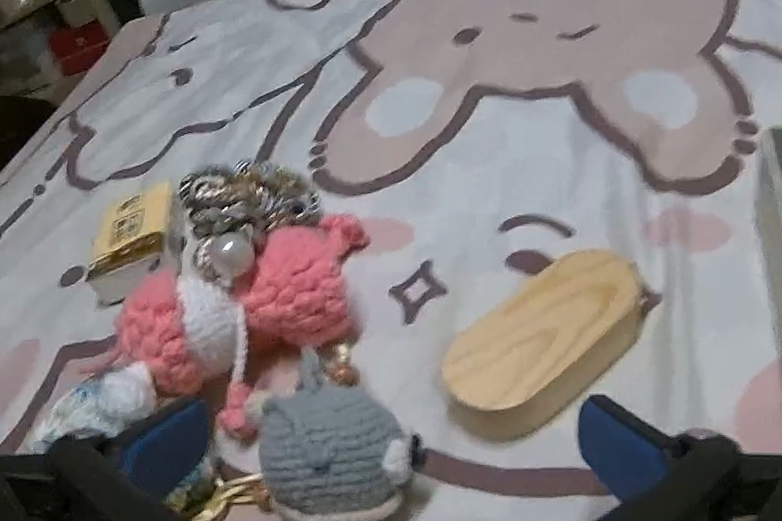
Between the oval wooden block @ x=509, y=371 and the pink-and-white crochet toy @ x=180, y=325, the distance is 13.0 cm.
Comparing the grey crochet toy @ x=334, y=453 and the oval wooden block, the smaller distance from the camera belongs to the grey crochet toy.
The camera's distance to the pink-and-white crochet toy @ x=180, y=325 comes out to 22.3 cm.
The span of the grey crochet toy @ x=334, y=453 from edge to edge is 5.8 cm.
